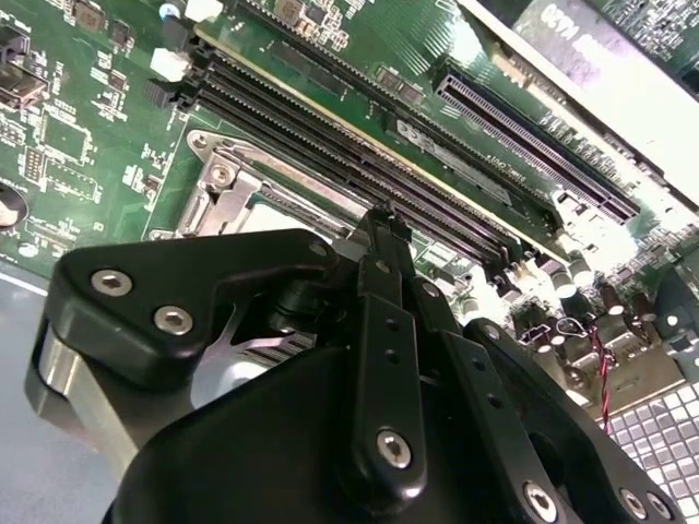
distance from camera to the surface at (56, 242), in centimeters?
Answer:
20.1 cm.
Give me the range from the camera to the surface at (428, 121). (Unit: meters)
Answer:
0.149 m.
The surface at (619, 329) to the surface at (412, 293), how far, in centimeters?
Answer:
12.9 cm.
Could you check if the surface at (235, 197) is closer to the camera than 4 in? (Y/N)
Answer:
N.
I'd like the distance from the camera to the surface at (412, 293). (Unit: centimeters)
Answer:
11.9 cm.
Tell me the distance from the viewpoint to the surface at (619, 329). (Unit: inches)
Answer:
7.5 in.
